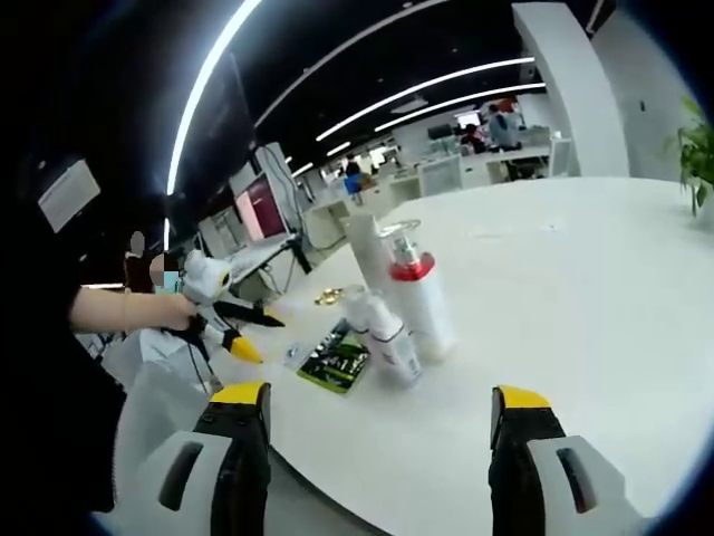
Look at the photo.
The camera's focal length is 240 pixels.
Between the point at (522, 365) and the point at (257, 107), the one more in the foreground is the point at (522, 365).
The distance from the point at (328, 83) to the point at (389, 290) is 417.9cm.
When the point at (211, 371) and the point at (460, 318) are compared by distance to the camera, the closer is the point at (460, 318).
Looking through the camera, the point at (435, 151) is about 465.0cm away.
The point at (389, 290) appears at a camera distance of 24.4cm.
The 3D distance between the point at (257, 107) and the point at (435, 151) comes to 383.3cm.
